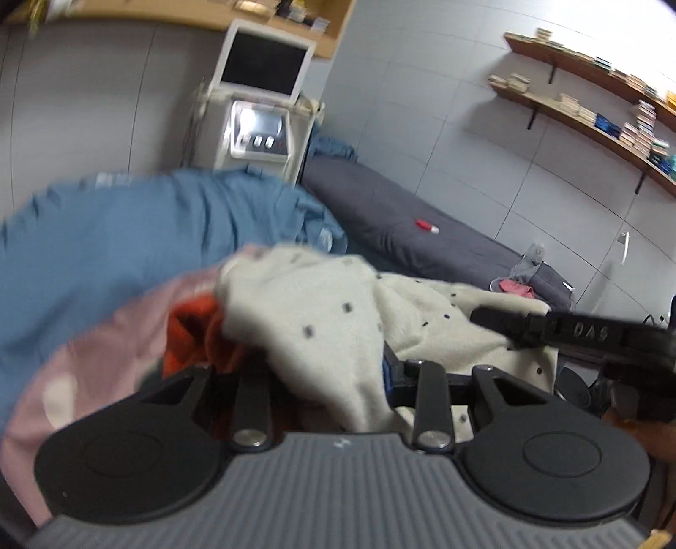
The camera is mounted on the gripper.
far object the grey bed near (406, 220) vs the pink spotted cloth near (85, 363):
The grey bed
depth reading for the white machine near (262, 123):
101 cm
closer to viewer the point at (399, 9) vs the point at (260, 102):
The point at (260, 102)
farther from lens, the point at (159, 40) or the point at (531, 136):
The point at (531, 136)
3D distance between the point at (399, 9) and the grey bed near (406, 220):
170 cm
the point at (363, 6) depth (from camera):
184 cm
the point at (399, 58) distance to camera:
177 cm
